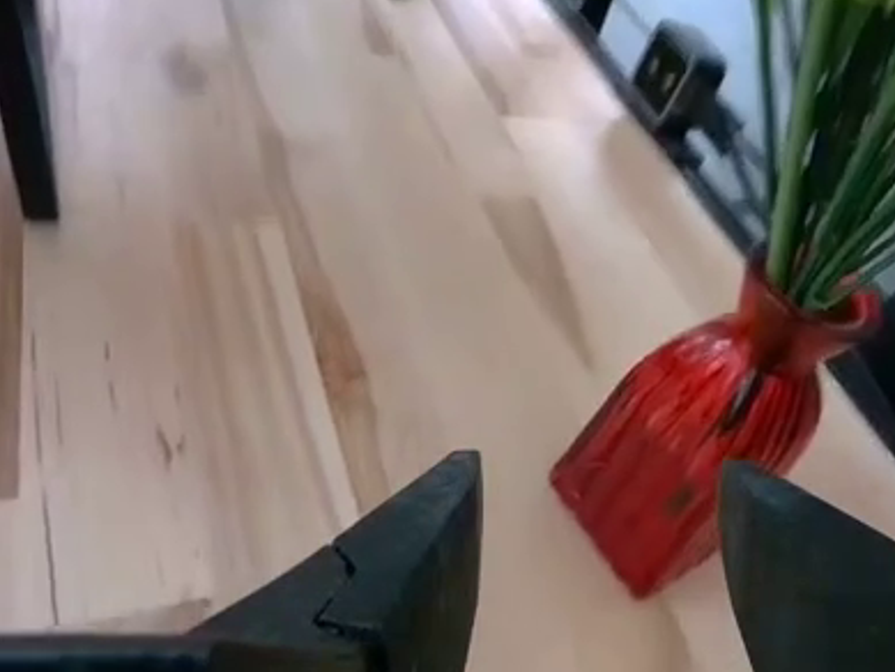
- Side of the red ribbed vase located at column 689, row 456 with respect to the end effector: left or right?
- The red ribbed vase located at column 689, row 456? right.
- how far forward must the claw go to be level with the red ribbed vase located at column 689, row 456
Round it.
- 4 in more.
